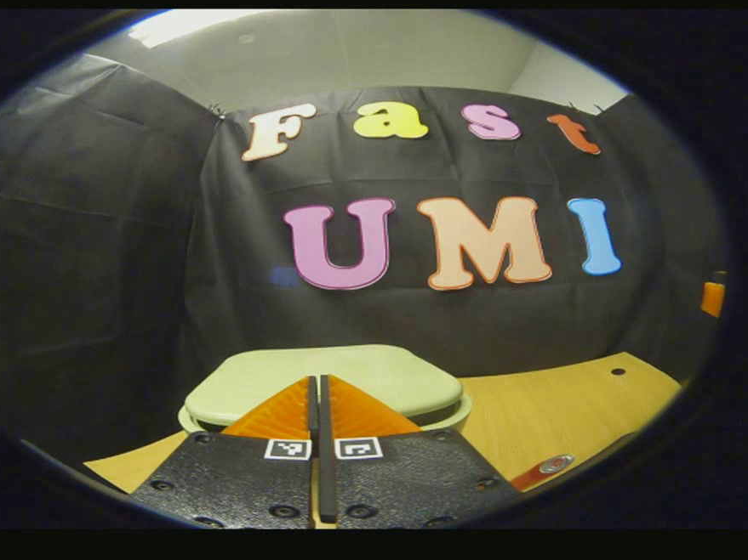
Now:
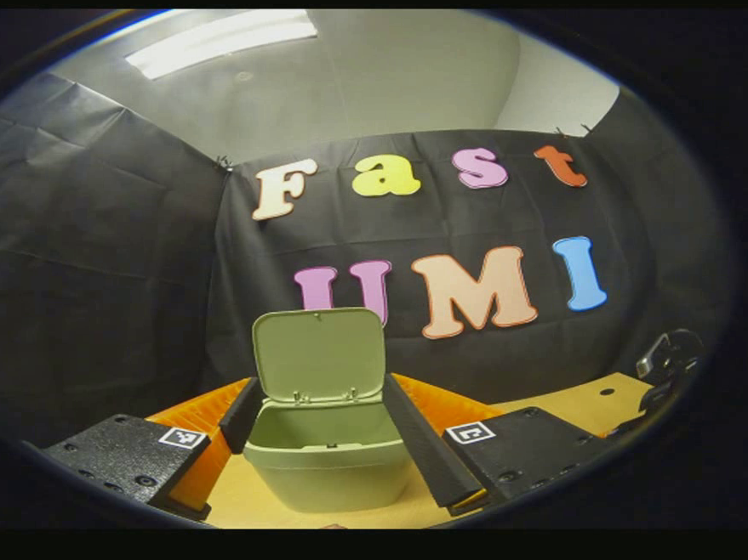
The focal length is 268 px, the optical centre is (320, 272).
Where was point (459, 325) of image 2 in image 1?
[468, 276]
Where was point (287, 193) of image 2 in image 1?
[281, 134]
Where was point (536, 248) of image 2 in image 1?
[550, 204]
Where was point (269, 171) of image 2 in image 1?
[263, 115]
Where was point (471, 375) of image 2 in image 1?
[479, 336]
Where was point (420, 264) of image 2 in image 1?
[427, 206]
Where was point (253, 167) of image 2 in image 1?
[246, 114]
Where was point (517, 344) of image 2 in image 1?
[530, 305]
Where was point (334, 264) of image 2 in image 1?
[329, 203]
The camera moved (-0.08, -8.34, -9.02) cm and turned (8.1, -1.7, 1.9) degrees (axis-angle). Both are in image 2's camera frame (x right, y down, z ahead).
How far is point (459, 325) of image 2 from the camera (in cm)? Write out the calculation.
In image 1: (468, 276)
Lens distortion: too large to triangulate
Depth ~ 67.5 cm
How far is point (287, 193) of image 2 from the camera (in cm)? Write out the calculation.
In image 1: (281, 134)
Lens distortion: too large to triangulate
Depth ~ 102.0 cm
